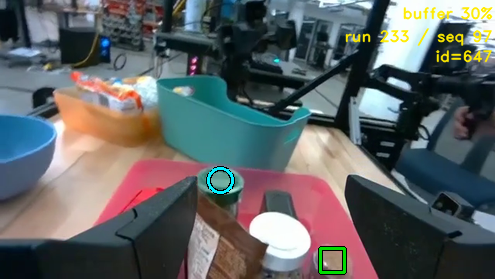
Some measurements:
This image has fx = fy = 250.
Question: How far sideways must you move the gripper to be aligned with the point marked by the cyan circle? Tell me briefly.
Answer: About 3.6 cm left, I think.

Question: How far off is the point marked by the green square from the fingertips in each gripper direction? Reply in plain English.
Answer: 6.7 cm right, 12.6 cm down and 8.3 cm forward in the gripper frame.

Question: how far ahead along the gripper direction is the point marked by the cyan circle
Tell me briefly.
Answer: Roughly 10.4 cm ahead of the tips.

